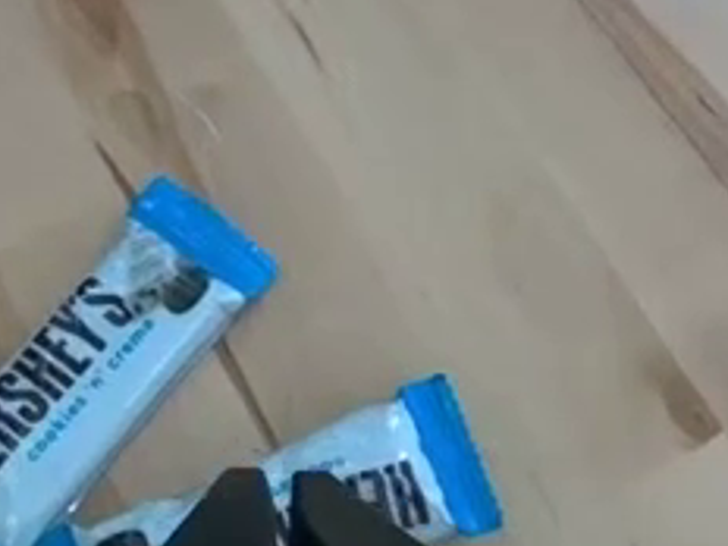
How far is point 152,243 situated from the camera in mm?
213

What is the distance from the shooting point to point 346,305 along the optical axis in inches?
8.84

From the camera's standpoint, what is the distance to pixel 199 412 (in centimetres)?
21.0

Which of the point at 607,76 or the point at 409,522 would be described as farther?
the point at 607,76

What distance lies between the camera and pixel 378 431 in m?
0.20

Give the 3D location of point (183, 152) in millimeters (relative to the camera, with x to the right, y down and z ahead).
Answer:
(-41, -27, 230)

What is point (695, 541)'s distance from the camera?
0.22m

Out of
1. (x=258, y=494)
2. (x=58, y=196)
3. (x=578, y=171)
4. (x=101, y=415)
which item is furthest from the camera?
(x=578, y=171)

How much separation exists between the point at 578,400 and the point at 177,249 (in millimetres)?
92

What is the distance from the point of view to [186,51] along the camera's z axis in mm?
239

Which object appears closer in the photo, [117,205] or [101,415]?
[101,415]

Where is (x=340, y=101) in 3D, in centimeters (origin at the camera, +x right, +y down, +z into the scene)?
(-0.7, -3.9, 24.2)

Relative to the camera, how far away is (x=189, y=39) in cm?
24.1

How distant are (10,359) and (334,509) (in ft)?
0.41

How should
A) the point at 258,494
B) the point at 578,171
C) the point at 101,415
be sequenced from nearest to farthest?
the point at 258,494
the point at 101,415
the point at 578,171

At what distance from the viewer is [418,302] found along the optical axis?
0.748 feet

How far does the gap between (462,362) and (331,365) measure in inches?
1.12

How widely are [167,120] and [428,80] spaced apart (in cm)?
6.2

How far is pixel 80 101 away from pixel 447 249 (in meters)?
0.09

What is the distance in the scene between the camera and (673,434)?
0.23 meters

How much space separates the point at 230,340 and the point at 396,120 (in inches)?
2.58

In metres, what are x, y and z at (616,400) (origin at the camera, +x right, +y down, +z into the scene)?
(0.053, 0.028, 0.228)

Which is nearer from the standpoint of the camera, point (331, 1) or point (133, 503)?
point (133, 503)
